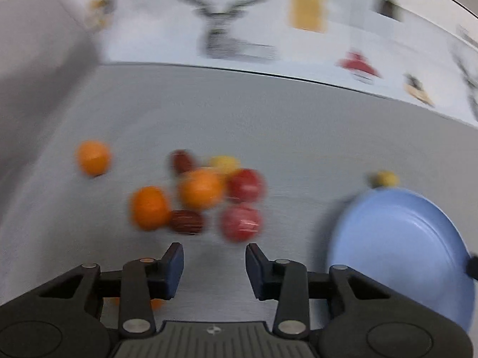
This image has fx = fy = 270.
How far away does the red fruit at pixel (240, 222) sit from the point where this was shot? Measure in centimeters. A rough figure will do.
21 cm.

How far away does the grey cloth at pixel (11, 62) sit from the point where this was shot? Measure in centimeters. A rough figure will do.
18 cm.

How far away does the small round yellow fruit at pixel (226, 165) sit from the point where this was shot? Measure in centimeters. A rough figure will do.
24 cm.

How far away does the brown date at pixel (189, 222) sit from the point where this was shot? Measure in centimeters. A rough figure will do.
22 cm.

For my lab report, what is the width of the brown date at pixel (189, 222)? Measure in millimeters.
28 mm.

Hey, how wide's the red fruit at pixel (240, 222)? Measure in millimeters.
33 mm.

